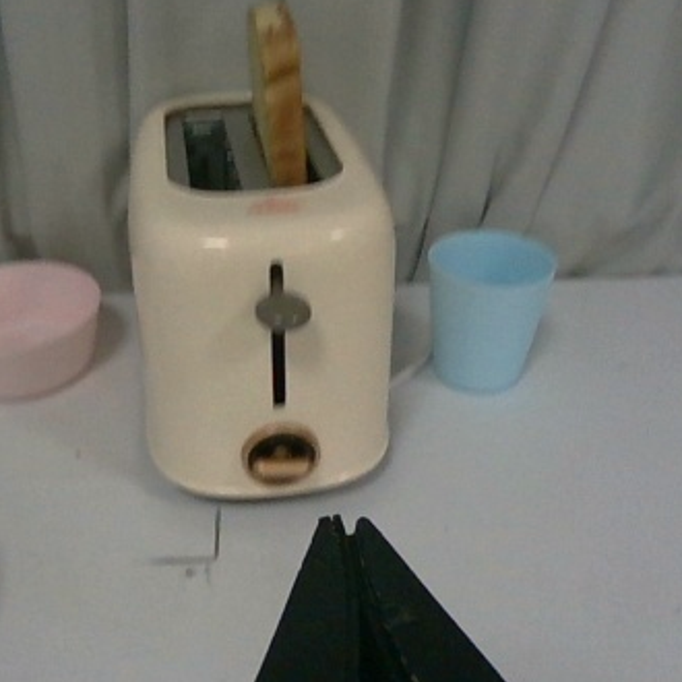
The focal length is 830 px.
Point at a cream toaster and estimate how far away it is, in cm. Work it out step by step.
Pixel: (265, 286)
Edge pixels: (137, 305), (394, 284)
Apparent size = sqrt((394 - 137)^2 + (305 - 284)^2) = 258 px
True size: about 12.7 cm
Distance = focal length * true size / apparent size = 830 * 12.7 / 258 = 40.9 cm
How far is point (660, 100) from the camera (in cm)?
55.0
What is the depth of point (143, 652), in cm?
37.0
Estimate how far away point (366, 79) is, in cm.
52.1
